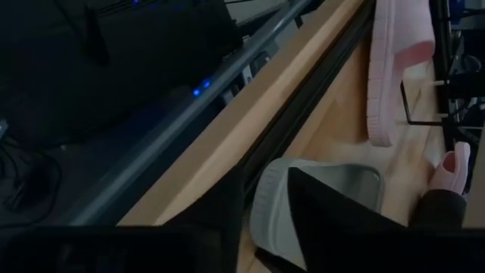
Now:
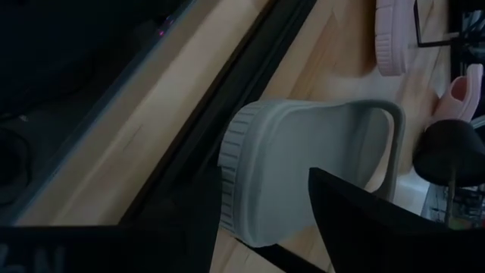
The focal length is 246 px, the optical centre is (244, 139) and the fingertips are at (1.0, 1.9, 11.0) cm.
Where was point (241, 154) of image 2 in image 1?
[268, 196]
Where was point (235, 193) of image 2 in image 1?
[265, 214]
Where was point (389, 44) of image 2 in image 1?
[377, 124]
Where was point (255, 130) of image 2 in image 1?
[278, 181]
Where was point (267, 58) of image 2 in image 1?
[290, 132]
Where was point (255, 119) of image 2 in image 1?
[278, 174]
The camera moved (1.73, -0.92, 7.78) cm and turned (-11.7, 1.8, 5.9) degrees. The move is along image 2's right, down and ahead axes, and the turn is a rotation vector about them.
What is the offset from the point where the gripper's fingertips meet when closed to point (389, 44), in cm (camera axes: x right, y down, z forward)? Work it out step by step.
Same point in image 1: (377, 124)
Lens distortion: small
With the camera's turn undone = (377, 124) rotated by (11.7, -1.8, -5.9) degrees = (367, 59)
Shift in x = 367 - 389 = -22 px
Pixels from centre = 367 - 244 = 123 px
Depth = (focal length * move right - pixels from centre * move ahead) / shift = (246 * 1.73 - 123 * 7.78) / (-22) = (425.58 - 956.94) / (-22) = -531.36 / (-22) = 24.2 cm
Right of the camera ≈ 14.5 cm
Down from the camera ≈ -9.4 cm
From the fingertips = (right, down, depth) - fingertips = (14.5, -9.4, 24.2) - (1.0, 1.9, 11.0) = (13.5, -11.3, 13.2) cm
Is that point where the fingertips would close? no
